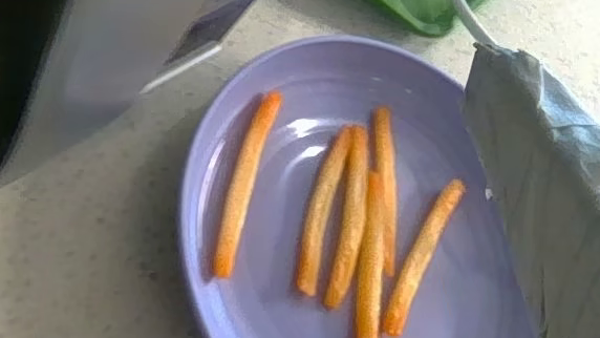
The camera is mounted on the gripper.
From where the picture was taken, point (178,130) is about 27.8 cm away.
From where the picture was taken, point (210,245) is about 26.2 cm away.
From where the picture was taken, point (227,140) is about 27.6 cm away.
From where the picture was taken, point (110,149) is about 25.8 cm away.
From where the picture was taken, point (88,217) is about 24.6 cm away.
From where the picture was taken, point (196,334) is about 25.7 cm away.
